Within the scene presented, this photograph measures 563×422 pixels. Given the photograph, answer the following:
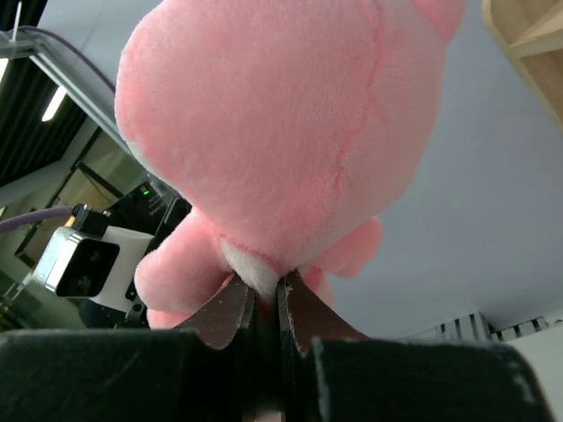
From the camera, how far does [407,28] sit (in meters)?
0.097

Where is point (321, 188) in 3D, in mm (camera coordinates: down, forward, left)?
(-7, 102, -12)

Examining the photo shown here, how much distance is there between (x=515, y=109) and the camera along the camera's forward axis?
0.478 meters

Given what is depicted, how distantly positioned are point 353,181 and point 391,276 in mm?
610

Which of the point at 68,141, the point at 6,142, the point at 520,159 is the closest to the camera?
the point at 520,159

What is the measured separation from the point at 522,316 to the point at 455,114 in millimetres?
390

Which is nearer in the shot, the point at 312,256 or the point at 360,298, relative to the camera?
the point at 312,256

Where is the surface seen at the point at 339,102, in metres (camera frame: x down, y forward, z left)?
(-0.030, 0.096, -0.016)

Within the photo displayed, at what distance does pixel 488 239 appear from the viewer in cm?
58.3

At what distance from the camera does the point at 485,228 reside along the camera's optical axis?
0.574 m

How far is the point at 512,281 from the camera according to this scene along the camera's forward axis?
0.608 meters

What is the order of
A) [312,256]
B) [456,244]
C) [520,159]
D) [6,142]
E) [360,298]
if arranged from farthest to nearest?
[6,142] > [360,298] > [456,244] > [520,159] > [312,256]

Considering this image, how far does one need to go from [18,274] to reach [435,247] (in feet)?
15.300

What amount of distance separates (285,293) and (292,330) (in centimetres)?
2.6

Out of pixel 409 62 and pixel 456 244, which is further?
pixel 456 244

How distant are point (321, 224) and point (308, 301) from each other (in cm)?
2.4

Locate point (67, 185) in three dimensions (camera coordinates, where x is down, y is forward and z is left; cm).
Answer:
(-28.7, 390.6, 240.2)

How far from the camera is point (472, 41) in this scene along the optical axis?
452 mm

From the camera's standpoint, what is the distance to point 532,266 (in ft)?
1.917

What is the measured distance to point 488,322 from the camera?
0.655 m

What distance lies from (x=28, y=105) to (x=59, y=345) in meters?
3.888

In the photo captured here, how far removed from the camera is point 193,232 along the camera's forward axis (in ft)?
0.382

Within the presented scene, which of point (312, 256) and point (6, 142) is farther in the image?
point (6, 142)
